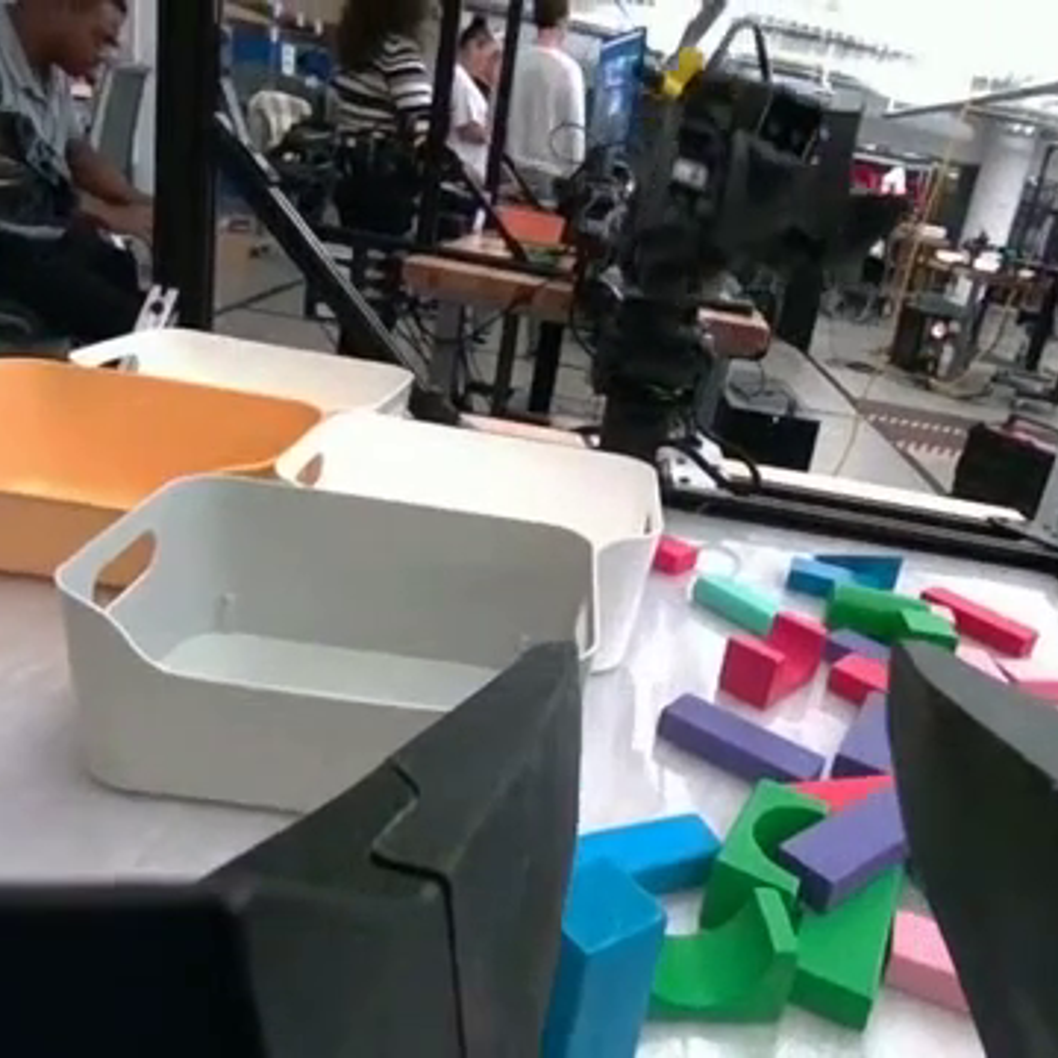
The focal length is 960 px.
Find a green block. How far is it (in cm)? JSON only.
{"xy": [844, 938], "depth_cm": 32.5}
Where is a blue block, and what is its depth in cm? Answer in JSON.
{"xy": [615, 915], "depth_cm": 26.0}
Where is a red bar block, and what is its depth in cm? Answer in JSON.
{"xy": [980, 621], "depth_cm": 63.5}
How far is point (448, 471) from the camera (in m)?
0.592
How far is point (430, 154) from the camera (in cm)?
261.4
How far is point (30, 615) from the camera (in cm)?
45.0
